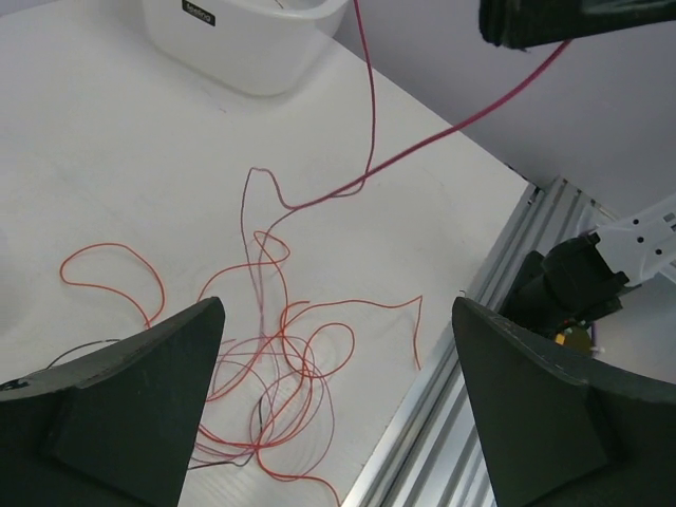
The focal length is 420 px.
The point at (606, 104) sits 0.625 m from the camera.
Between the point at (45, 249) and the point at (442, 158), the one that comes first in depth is the point at (45, 249).
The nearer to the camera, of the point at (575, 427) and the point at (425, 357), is the point at (575, 427).
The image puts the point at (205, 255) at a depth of 0.457 m.
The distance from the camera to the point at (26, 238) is 0.410 m.
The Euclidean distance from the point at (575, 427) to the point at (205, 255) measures 0.431 m.
